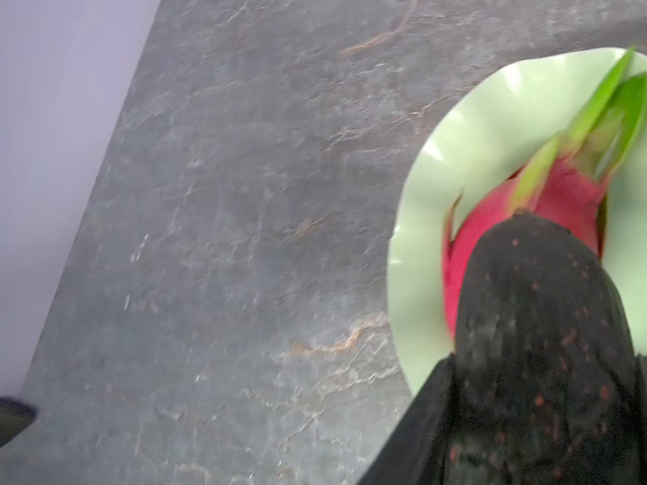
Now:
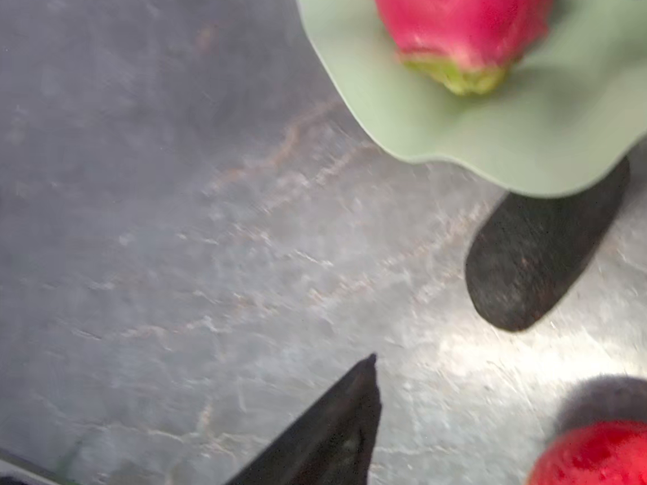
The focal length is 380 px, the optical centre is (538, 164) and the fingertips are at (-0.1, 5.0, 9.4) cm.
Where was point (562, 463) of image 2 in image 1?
out of view
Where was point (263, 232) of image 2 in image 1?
[314, 412]
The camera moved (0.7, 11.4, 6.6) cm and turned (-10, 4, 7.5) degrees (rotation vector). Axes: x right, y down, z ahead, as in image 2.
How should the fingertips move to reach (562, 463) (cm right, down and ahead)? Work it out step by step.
In image 1: out of view, so can't triangulate
Depth ≈ 16.0 cm
Right of the camera ≈ 1.0 cm
Down from the camera ≈ 11.8 cm
From the fingertips = (right, down, depth) - fingertips = (1.0, 11.8, 16.0) - (-0.1, 5.0, 9.4) = (1.1, 6.8, 6.6) cm
Between the fingers? no
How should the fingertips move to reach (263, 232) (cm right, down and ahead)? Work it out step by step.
In image 1: (314, 412)
Lens distortion: small, but non-square pixels can throw off triangulation
Depth ≈ 26.1 cm
Right of the camera ≈ -19.0 cm
Down from the camera ≈ 4.4 cm
From the fingertips = (right, down, depth) - fingertips = (-19.0, 4.4, 26.1) - (-0.1, 5.0, 9.4) = (-18.9, -0.6, 16.7) cm
Between the fingers? no
